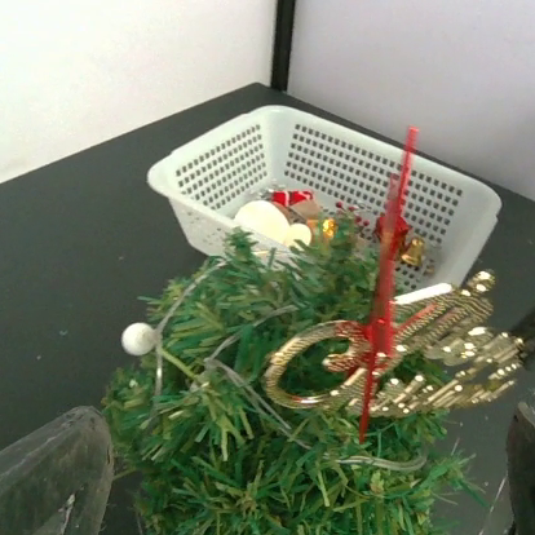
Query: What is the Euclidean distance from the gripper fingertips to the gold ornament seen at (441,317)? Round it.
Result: 3 in.
